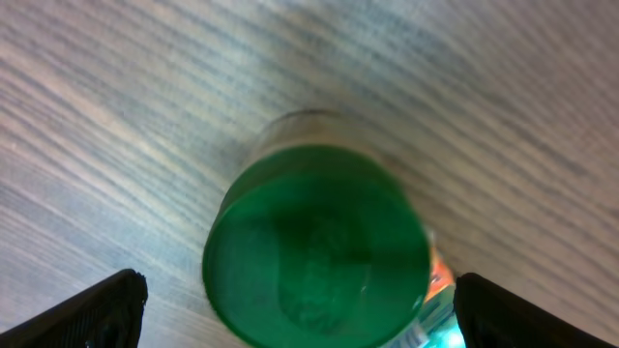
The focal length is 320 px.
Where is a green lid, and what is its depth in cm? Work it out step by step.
Position in the image: (316, 265)
Edge pixels: (206, 246), (427, 246)
Apparent span = 427 - 206 = 221 px
Physical span: about 5.7 cm
Depth = focal length * physical span / apparent span = 320 * 5.7 / 221 = 8.3 cm
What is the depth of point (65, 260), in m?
0.184
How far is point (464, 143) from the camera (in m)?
0.162
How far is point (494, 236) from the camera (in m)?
0.180
